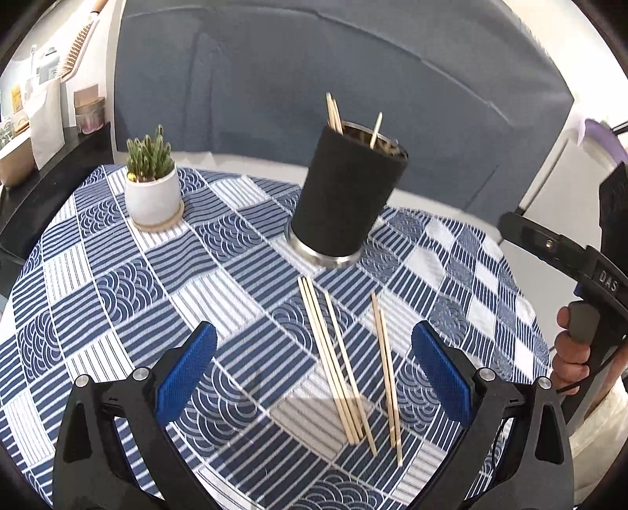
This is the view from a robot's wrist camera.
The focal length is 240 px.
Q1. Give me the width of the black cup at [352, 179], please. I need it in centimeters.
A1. 9.3 cm.

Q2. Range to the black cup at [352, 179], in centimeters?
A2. 23.5 cm.

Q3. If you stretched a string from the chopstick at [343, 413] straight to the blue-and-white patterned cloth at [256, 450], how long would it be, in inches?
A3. 3.5 in.

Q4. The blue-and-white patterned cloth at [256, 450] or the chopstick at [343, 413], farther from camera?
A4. The chopstick.

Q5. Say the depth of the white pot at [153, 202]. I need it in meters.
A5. 0.234 m.

